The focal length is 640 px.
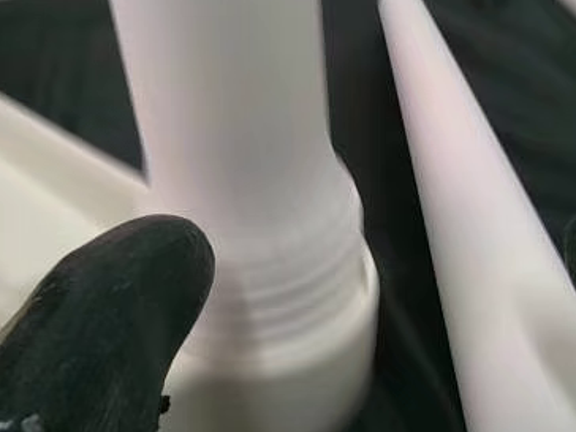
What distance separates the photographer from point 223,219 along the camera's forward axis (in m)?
0.13

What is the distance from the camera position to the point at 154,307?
82 mm

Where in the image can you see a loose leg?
[478,230]

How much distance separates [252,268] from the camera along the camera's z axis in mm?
131

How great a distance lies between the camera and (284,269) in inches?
5.29

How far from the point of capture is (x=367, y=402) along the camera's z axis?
0.617 feet

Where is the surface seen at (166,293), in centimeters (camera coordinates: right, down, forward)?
(-1.6, 1.0, 8.7)

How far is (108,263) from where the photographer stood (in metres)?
0.08

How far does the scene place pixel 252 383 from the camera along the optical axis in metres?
0.15

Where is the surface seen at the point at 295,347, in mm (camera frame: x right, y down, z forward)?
(2, 29, 146)

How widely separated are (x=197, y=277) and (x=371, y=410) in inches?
4.16

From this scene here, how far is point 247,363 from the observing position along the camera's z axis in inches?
5.61
